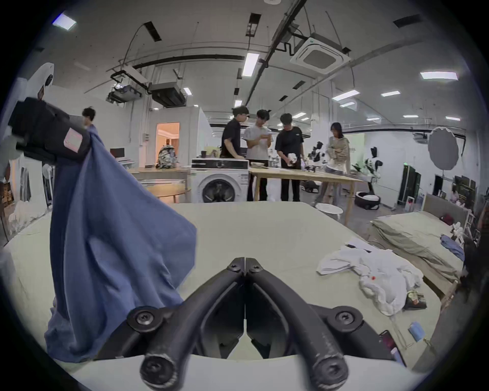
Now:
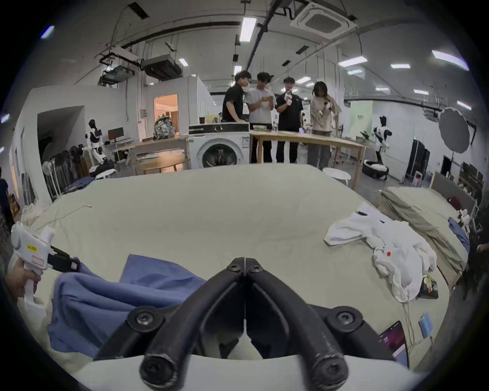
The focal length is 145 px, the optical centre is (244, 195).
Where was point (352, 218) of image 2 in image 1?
[341, 251]
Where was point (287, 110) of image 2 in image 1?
[283, 145]
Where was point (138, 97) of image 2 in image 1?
[142, 120]
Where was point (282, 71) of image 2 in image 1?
[279, 106]
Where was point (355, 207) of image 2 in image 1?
[344, 241]
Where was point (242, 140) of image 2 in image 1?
[241, 177]
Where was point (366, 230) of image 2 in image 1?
[354, 260]
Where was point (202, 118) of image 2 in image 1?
[203, 152]
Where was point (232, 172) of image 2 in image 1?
[232, 208]
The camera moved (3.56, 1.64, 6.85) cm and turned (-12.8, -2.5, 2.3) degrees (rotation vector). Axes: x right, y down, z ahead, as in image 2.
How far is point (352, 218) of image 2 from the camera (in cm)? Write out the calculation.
Same point in image 1: (341, 251)
Lens distortion: too large to triangulate
Depth ~ 35.1 cm
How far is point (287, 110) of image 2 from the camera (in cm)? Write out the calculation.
Same point in image 1: (283, 145)
Lens distortion: too large to triangulate
Depth ~ 204.0 cm
